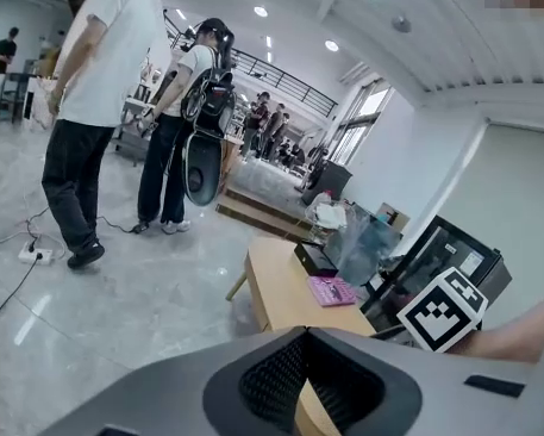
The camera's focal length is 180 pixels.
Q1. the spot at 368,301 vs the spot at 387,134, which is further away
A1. the spot at 387,134

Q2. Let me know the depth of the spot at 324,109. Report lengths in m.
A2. approx. 6.23 m

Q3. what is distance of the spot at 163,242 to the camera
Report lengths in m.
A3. approx. 1.32 m

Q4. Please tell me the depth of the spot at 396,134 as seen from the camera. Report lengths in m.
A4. approx. 2.44 m

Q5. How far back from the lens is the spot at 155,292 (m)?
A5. approx. 0.93 m

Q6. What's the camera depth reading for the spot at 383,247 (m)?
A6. approx. 1.70 m

